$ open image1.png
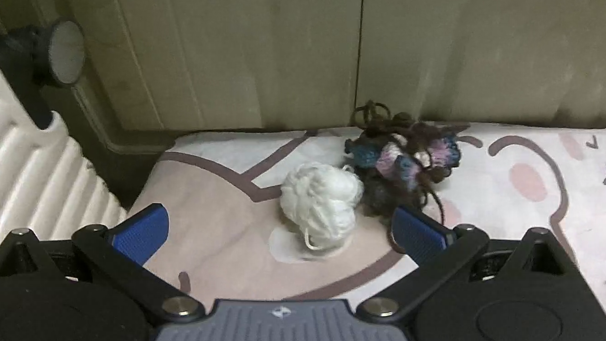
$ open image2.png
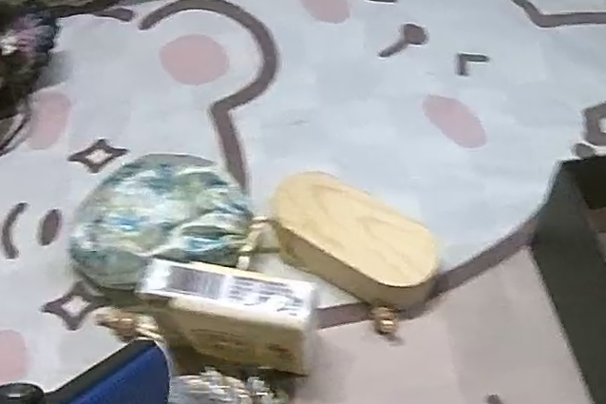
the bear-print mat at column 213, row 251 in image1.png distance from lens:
10.0 in.
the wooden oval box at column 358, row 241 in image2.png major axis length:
3.7 in.
